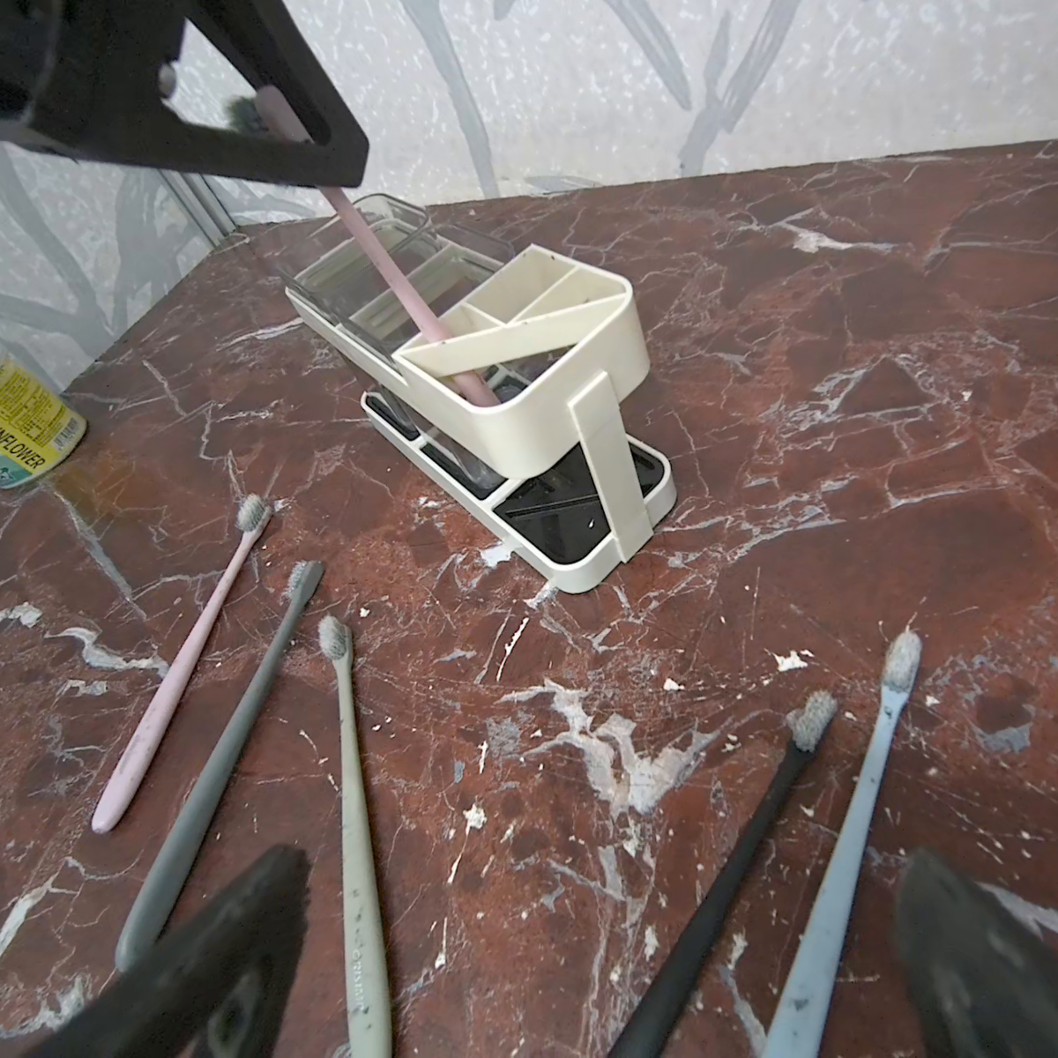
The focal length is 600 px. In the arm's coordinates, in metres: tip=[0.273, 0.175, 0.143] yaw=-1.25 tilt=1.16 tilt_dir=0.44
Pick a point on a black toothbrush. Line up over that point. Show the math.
Black toothbrush: pixel (733, 871)
Where the gripper would land: (704, 966)
Error right in the picture ≈ 0.012 m
Error up in the picture ≈ 0.026 m
Picture right, in the arm's axes = (cos(yaw), sin(yaw)) = (cos(-1.25), sin(-1.25)) = (0.315, -0.949)
Picture up, in the arm's axes = (-sin(yaw), cos(yaw)) = (0.949, 0.315)
Move = error right · picture right + error up · picture up = 0.012 · (0.315, -0.949) + 0.026 · (0.949, 0.315) = (0.028, -0.003) m
Goal = tip + move = (0.273, 0.175) + (0.028, -0.003) = (0.301, 0.172) m
Distance to move = √(0.028² + (-0.003)²) = 0.028 m
Lined up before moving (within 0.02 m)? 0.028 ≥ 0.02, so no
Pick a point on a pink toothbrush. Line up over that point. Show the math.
Pink toothbrush: pixel (415, 306)
Where the gripper would land: (704, 966)
Error right in the picture ≈ -0.077 m
Error up in the picture ≈ 0.192 m
Picture right, in the arm's axes = (cos(yaw), sin(yaw)) = (cos(-1.25), sin(-1.25)) = (0.315, -0.949)
Picture up, in the arm's axes = (-sin(yaw), cos(yaw)) = (0.949, 0.315)
Move = error right · picture right + error up · picture up = -0.077 · (0.315, -0.949) + 0.192 · (0.949, 0.315) = (0.158, 0.134) m
Goal = tip + move = (0.273, 0.175) + (0.158, 0.134) = (0.431, 0.309) m
Distance to move = √(0.158² + 0.134²) = 0.207 m
Lined up before moving (within 0.02 m)? 0.207 ≥ 0.02, so no
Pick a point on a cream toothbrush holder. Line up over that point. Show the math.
Cream toothbrush holder: pixel (594, 367)
Where the gripper would land: (704, 966)
Error right in the picture ≈ -0.011 m
Error up in the picture ≈ 0.167 m
Picture right, in the arm's axes = (cos(yaw), sin(yaw)) = (cos(-1.25), sin(-1.25)) = (0.315, -0.949)
Picture up, in the arm's axes = (-sin(yaw), cos(yaw)) = (0.949, 0.315)
Move = error right · picture right + error up · picture up = -0.011 · (0.315, -0.949) + 0.167 · (0.949, 0.315) = (0.155, 0.063) m
Goal = tip + move = (0.273, 0.175) + (0.155, 0.063) = (0.428, 0.238) m
Distance to move = √(0.155² + 0.063²) = 0.167 m
Lined up before moving (within 0.02 m)? 0.167 ≥ 0.02, so no
